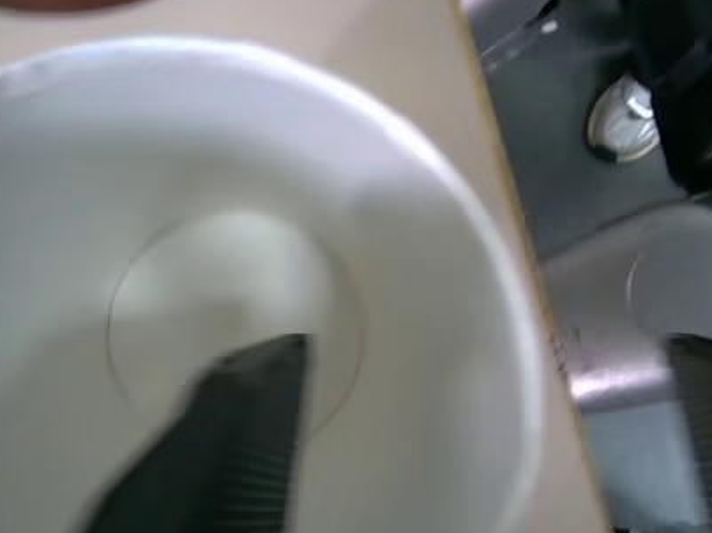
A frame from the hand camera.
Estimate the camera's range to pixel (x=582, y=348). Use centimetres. 34.1
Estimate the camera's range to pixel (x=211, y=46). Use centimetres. 8.8
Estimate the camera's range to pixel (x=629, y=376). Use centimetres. 33.2
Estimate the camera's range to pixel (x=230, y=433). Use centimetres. 7.4
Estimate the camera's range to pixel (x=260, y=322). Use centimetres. 15.8
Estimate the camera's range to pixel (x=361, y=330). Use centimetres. 15.8
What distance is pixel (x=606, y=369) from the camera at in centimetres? 33.7
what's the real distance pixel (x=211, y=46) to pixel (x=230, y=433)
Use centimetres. 4.7
